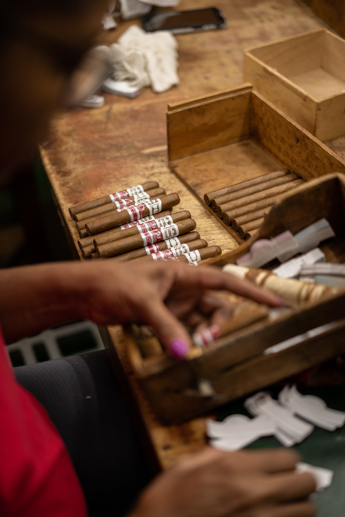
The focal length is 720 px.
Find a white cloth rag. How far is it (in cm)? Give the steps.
Pixel: (146, 59)
Endpoints: (110, 45), (177, 72)
Size in the image = √((177 − 110)² + (72 − 45)²) = 72 px
Real size ≈ 11.5 cm
Depth = focal length × real size / size in the image = 720 × 11.5 / 72 = 115.0 cm
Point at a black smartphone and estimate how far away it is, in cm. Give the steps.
Pixel: (185, 20)
Endpoints: (142, 23), (225, 18)
Size in the image = √((225 − 142)² + (23 − 18)²) = 83 px
Real size ≈ 15.0 cm
Depth = focal length × real size / size in the image = 720 × 15.0 / 83 = 130.1 cm
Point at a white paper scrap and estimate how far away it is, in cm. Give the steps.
Pixel: (317, 474)
Endpoints: (297, 463), (331, 483)
Size in the image = √((331 − 297)² + (483 − 463)²) = 39 px
Real size ≈ 3.2 cm
Depth = focal length × real size / size in the image = 720 × 3.2 / 39 = 59.1 cm
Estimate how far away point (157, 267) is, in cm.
64.8
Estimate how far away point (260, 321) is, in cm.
59.0
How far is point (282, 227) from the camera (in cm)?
70.8
